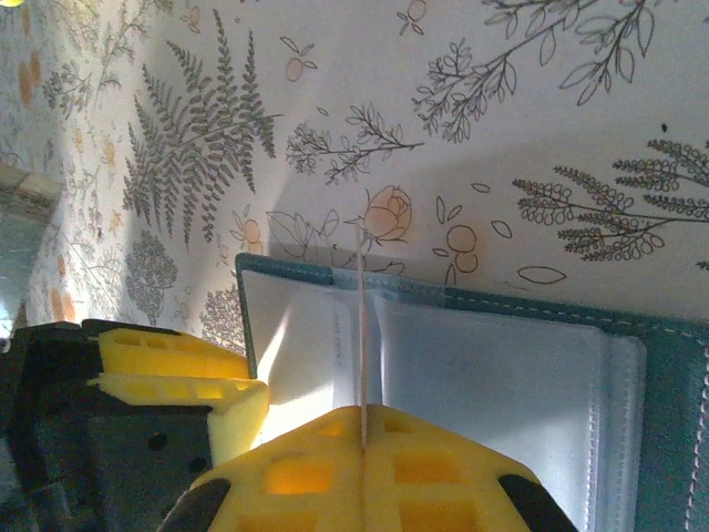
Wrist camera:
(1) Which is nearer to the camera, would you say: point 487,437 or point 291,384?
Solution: point 487,437
